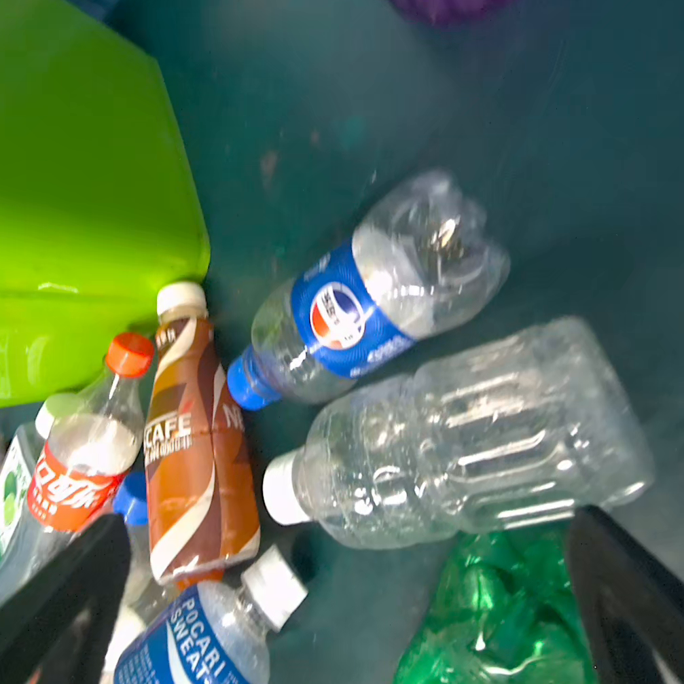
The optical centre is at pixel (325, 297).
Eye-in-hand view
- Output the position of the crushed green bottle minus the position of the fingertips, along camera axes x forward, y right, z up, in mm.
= (66, 56, -63)
